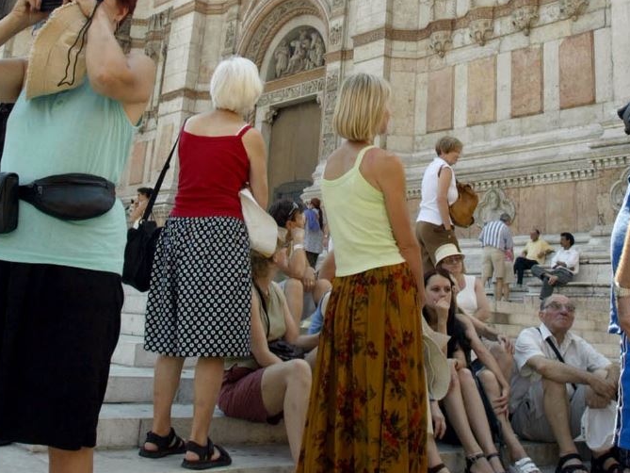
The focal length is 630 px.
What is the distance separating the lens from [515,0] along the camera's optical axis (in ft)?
34.6

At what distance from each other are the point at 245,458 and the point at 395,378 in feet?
4.07

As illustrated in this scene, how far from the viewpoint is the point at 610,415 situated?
12.8ft

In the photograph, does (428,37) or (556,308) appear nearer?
(556,308)

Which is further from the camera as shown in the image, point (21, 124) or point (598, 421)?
point (598, 421)

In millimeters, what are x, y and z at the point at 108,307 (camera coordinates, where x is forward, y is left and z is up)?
(1886, 603, -208)

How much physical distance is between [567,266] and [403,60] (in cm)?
558

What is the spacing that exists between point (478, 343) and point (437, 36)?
28.9ft

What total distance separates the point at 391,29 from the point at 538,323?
23.5ft

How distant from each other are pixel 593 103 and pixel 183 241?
8345mm

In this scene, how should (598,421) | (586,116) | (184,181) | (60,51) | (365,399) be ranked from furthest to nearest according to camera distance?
1. (586,116)
2. (598,421)
3. (184,181)
4. (365,399)
5. (60,51)

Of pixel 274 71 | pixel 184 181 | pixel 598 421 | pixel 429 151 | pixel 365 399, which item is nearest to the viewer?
pixel 365 399

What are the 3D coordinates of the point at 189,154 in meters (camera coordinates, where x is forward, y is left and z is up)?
(3.13, 0.61, 0.41)

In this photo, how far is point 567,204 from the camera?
9.28m

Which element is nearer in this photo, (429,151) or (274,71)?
(429,151)

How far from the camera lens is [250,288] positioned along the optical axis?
122 inches

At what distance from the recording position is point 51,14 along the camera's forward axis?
6.22 feet

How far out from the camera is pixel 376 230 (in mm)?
2537

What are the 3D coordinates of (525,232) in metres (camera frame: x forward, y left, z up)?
(9.73, -3.31, 0.07)

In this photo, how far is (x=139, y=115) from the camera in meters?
2.13

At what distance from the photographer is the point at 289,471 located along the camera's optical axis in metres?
3.12

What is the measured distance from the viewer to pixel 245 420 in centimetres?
354

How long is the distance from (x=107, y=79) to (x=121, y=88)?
5 cm
